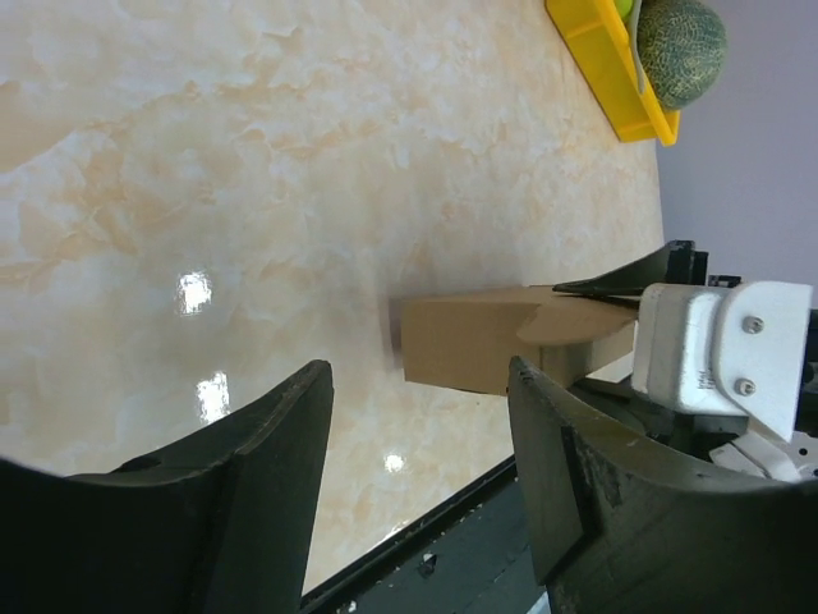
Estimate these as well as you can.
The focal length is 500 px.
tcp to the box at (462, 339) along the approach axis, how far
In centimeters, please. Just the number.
8.8
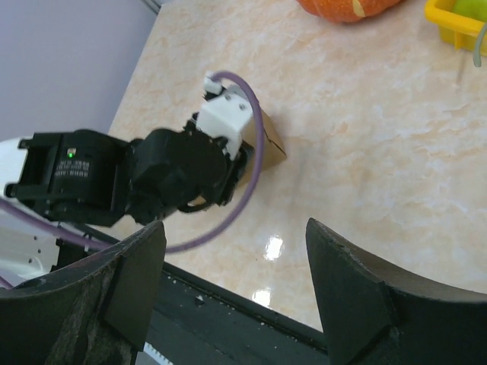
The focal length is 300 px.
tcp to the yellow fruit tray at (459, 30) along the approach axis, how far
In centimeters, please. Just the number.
27.0
